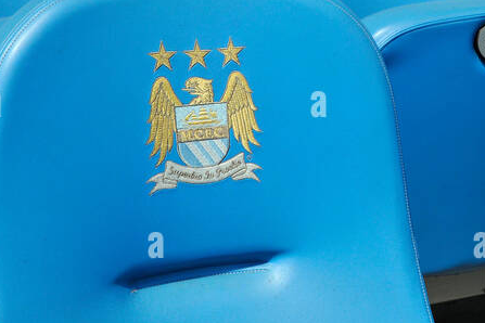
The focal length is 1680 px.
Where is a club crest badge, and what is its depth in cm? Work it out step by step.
Location: (201, 120)
Endpoints: (196, 40), (204, 184)
Span in the image = √((204 - 196)² + (184 - 40)²) = 144 px
Physical span ≈ 13.4 cm
Depth = focal length × physical span / span in the image = 1680 × 13.4 / 144 = 156.3 cm
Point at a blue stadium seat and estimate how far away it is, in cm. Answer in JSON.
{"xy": [233, 309], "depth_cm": 156.3}
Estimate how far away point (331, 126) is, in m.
1.623
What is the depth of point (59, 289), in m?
1.482
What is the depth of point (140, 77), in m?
1.545
